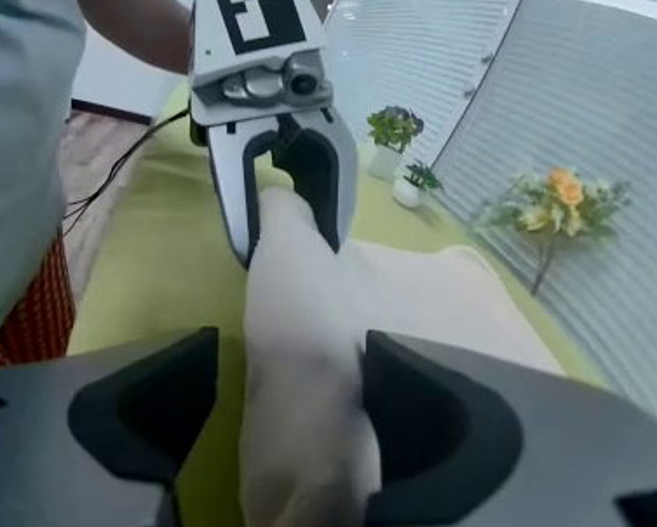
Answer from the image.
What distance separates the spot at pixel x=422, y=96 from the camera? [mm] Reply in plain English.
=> From the viewpoint of this photo, the spot at pixel x=422, y=96 is 641 millimeters away.
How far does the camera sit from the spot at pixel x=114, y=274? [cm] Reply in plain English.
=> From the lens, the spot at pixel x=114, y=274 is about 11.9 centimeters away.
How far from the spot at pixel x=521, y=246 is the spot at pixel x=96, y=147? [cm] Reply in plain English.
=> Measured in 3D, the distance from the spot at pixel x=96, y=147 to the spot at pixel x=521, y=246 is 224.3 centimeters.
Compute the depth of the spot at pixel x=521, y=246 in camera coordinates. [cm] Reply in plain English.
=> The z-distance from the camera to the spot at pixel x=521, y=246 is 46.5 centimeters.
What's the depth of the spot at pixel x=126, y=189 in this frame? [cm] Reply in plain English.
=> The spot at pixel x=126, y=189 appears at a camera distance of 16.6 centimeters.
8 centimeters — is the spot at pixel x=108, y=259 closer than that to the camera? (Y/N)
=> N
